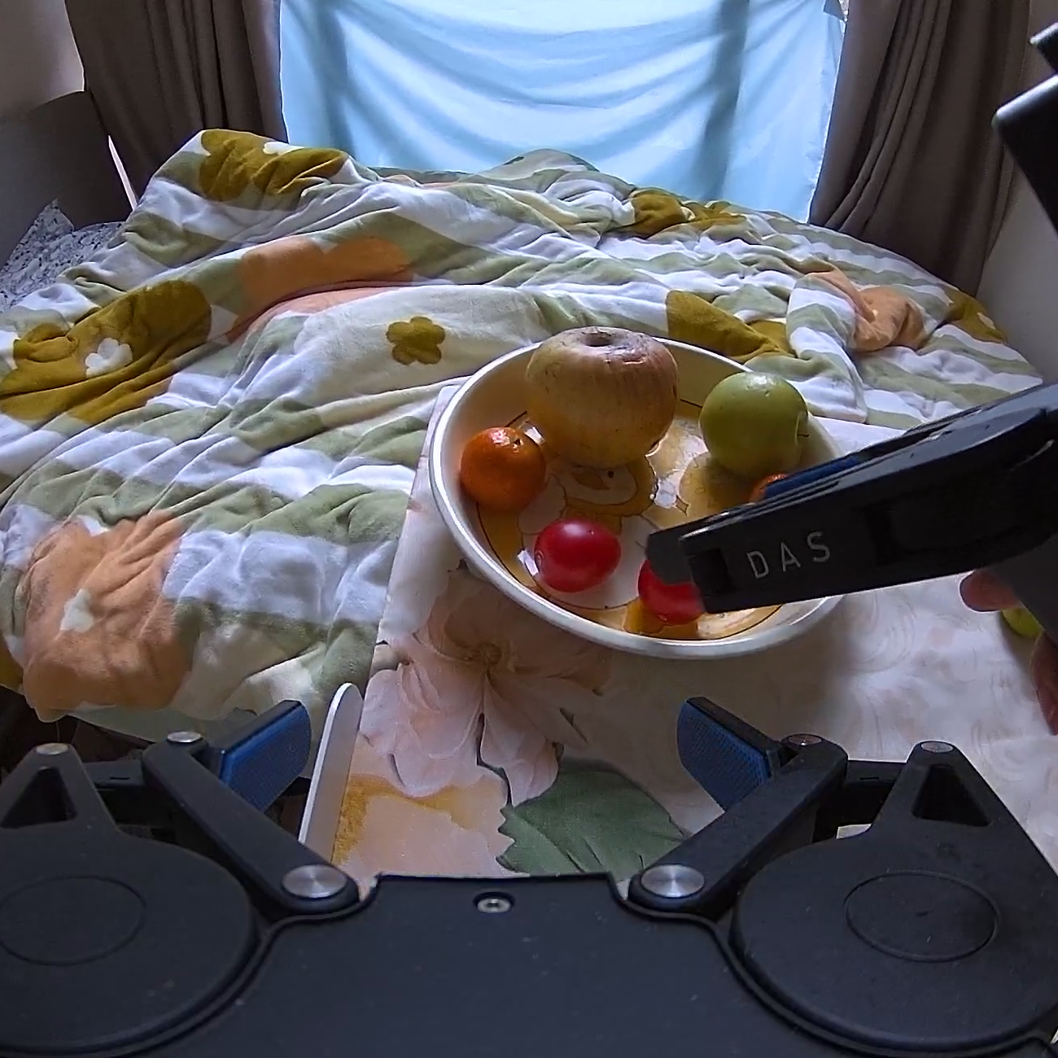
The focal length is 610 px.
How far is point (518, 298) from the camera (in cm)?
64.2
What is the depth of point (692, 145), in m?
1.114
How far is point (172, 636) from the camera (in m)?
0.463
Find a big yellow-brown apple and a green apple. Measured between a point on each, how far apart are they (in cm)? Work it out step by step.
Big yellow-brown apple: at (604, 395), depth ≈ 24.2 cm
Green apple: at (754, 423), depth ≈ 25.1 cm
Offset across the image ≈ 7.2 cm
Depth offset = 25.1 − 24.2 = 0.9 cm
Straight-line distance = √(offset across the image² + depth offset²) = √(7.2² + 0.9²) = 7.3 cm
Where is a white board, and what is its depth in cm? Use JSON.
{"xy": [339, 758], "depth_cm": 18.7}
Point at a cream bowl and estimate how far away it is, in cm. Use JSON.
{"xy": [441, 456], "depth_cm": 24.9}
